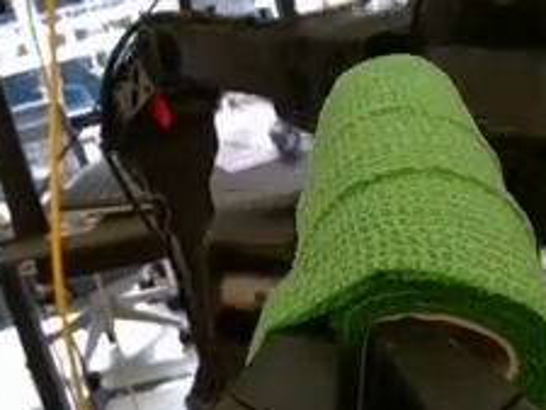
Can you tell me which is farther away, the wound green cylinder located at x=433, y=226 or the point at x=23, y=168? I'd go with the point at x=23, y=168.
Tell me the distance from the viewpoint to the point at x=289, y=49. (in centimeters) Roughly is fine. 40 centimeters or so.
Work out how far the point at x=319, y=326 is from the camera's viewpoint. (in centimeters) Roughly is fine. It's about 10 centimeters away.
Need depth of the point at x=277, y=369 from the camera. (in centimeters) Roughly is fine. Around 8 centimeters.
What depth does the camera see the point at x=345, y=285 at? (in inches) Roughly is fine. About 4 inches from the camera.
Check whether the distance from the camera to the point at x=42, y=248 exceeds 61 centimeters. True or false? true
